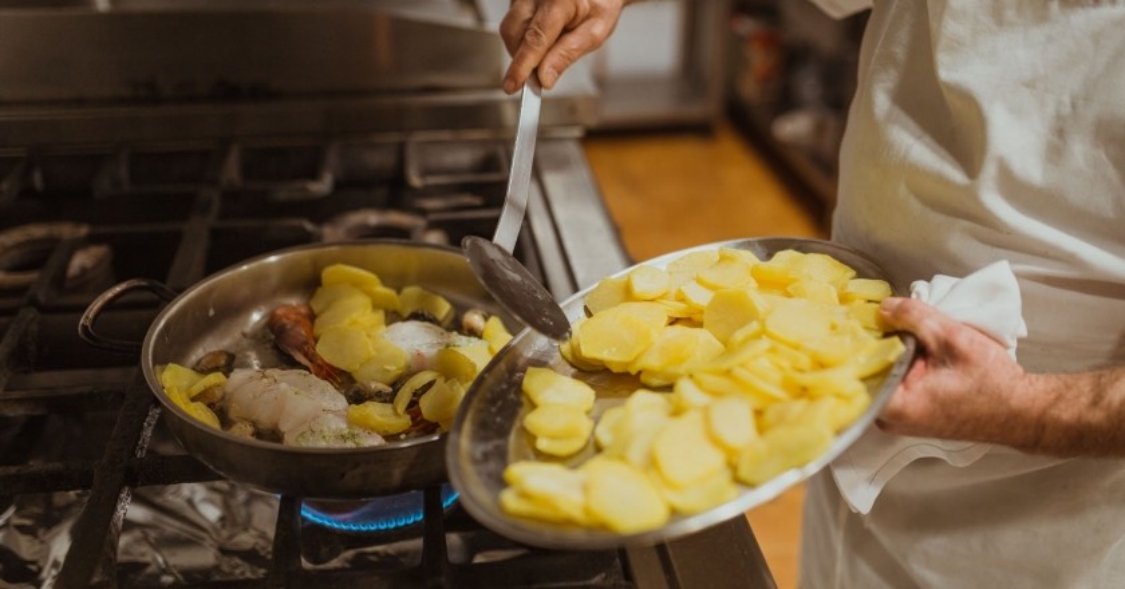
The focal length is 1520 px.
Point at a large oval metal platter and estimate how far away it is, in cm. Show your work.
Location: (510, 443)
Edges: (450, 471), (912, 339)
Apparent size = √((912 − 450)² + (471 − 339)²) = 480 px
Actual size ≈ 31.9 cm
Depth = focal length × actual size / apparent size = 1520 × 31.9 / 480 = 101.0 cm
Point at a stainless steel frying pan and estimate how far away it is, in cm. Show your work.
Location: (247, 336)
Edges: (82, 332), (512, 328)
Apparent size = √((512 − 82)² + (332 − 328)²) = 430 px
Actual size ≈ 35.2 cm
Depth = focal length × actual size / apparent size = 1520 × 35.2 / 430 = 124.4 cm
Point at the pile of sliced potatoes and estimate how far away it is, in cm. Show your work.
Location: (701, 384)
Edges: (500, 497), (889, 288)
Apparent size = √((889 − 500)² + (497 − 288)²) = 442 px
Actual size ≈ 29.5 cm
Depth = focal length × actual size / apparent size = 1520 × 29.5 / 442 = 101.4 cm
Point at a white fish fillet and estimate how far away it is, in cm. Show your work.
Location: (293, 407)
Edges: (227, 382), (382, 441)
Apparent size = √((382 − 227)² + (441 − 382)²) = 166 px
Actual size ≈ 12.4 cm
Depth = focal length × actual size / apparent size = 1520 × 12.4 / 166 = 113.5 cm
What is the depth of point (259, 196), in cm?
155.8
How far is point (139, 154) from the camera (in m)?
1.641
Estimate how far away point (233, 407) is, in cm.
114.9
